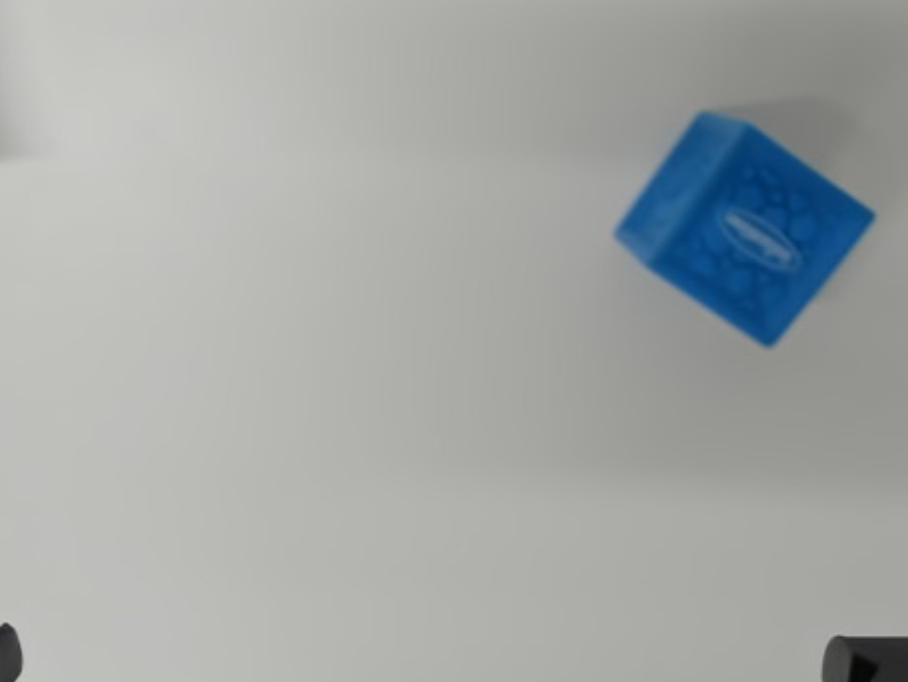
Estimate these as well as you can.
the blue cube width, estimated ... 0.069 metres.
